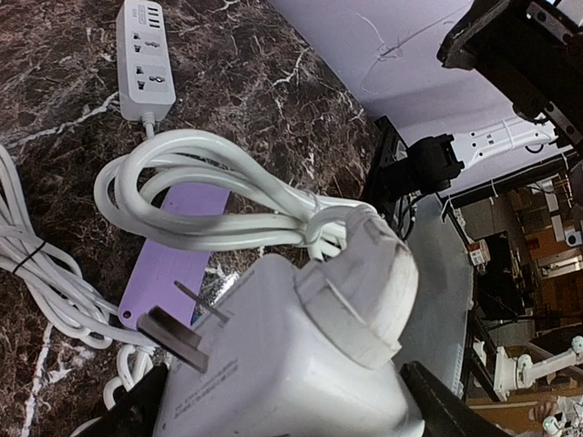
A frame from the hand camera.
Operator: Which has the larger depth value, the white socket block at (273, 364) or the power strip at (144, 59)?
[1] the white socket block
[2] the power strip
Robot: [2] the power strip
Operator: The point at (115, 143) — depth?
[1] 25.5cm
[2] 17.0cm
[3] 11.2cm
Robot: [1] 25.5cm
Operator: What is the distance between the camera and the plug at (359, 282)?
[1] 11.0cm
[2] 7.2cm
Robot: [2] 7.2cm
Operator: Between the plug at (359, 282) and the power strip at (144, 59), what's the distance?
[1] 48.9cm
[2] 30.3cm
[3] 78.8cm
[4] 18.8cm
Robot: [2] 30.3cm
Operator: does the point at (434, 302) exceed 100cm in distance from the camera
[1] Yes
[2] No
Robot: [2] No
